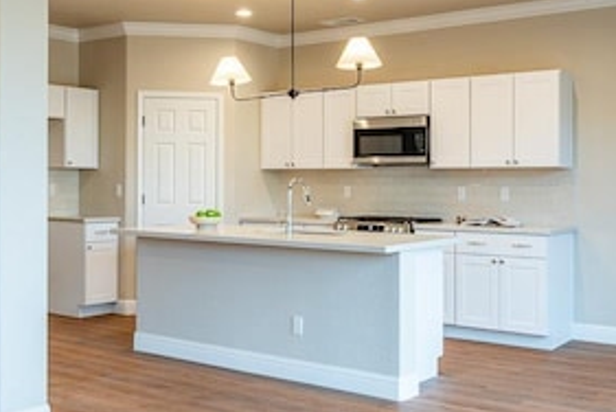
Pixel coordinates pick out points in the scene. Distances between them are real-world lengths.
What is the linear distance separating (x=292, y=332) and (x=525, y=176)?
2723 millimetres

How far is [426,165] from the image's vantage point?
693 centimetres

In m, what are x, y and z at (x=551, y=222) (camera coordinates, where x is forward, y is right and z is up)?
(6.71, 1.98, -0.13)

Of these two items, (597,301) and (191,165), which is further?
(191,165)

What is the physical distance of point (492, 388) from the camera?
504 centimetres

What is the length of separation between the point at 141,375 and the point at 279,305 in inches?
39.7

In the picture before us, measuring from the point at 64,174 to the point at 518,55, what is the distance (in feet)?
14.4

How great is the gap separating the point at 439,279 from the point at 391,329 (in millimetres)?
642

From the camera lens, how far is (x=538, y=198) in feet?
22.2

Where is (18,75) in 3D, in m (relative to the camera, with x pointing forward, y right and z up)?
(3.92, -1.41, 0.64)

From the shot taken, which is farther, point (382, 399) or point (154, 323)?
point (154, 323)

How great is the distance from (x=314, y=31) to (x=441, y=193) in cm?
211

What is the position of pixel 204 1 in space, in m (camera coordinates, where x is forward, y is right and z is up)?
(6.67, -0.85, 1.70)

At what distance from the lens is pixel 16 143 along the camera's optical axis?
392cm

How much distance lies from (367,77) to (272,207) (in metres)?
1.67

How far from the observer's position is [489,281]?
250 inches

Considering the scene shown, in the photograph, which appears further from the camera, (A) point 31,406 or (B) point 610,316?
(B) point 610,316

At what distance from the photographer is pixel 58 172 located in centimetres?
791

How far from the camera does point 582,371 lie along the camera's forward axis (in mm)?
5512

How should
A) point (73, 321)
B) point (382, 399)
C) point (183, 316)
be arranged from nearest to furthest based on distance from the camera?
point (382, 399) < point (183, 316) < point (73, 321)

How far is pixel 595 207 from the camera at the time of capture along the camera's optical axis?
6.51 meters

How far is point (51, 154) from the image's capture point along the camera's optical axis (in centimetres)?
765

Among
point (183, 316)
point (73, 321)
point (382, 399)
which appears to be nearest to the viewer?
point (382, 399)
